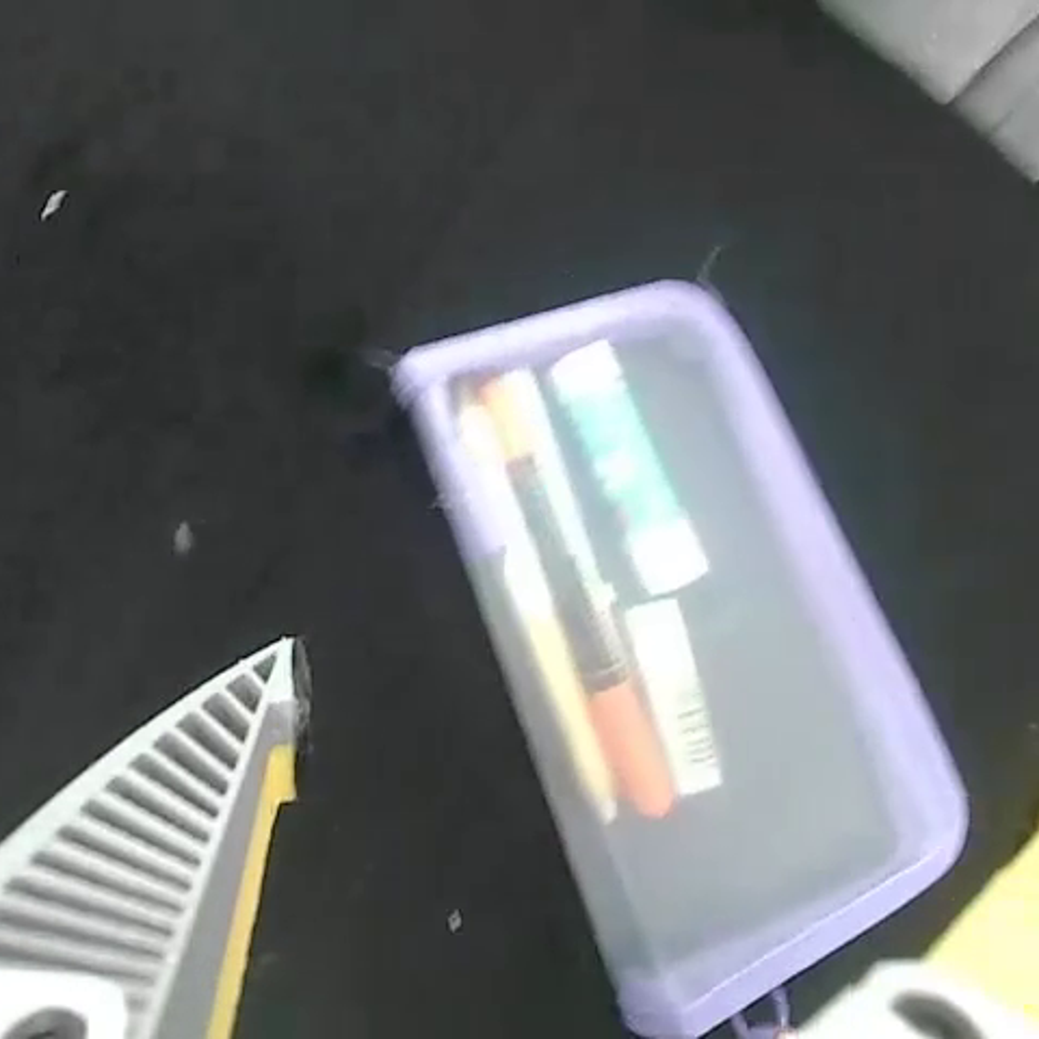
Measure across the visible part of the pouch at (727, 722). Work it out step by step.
Real size ≈ 22.8 cm
Endpoints: (576, 306), (815, 963)
Size in the image = √((815 − 576)² + (963 − 306)²) = 699 px
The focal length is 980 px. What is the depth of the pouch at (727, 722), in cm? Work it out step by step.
Distance = focal length × real size ÷ size in the image = 980 × 22.8 ÷ 699 = 32.0 cm
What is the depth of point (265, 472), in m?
0.309
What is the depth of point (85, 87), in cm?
32.0
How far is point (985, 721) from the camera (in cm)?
35.1
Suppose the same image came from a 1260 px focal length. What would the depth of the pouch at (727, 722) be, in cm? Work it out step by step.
Distance = focal length × real size ÷ size in the image = 1260 × 22.8 ÷ 699 = 41.1 cm
